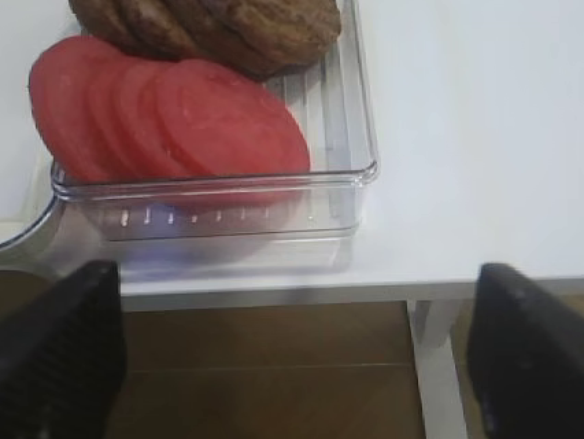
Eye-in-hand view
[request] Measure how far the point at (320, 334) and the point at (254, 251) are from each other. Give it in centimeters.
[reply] approximately 80.6 centimeters
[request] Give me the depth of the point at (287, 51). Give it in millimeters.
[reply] approximately 317 millimeters
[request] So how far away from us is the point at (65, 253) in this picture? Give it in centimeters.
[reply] approximately 30.3 centimeters
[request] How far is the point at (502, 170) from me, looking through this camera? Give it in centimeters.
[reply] approximately 32.6 centimeters
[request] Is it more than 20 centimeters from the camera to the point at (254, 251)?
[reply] yep
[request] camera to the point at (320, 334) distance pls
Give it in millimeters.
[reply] approximately 1091 millimeters
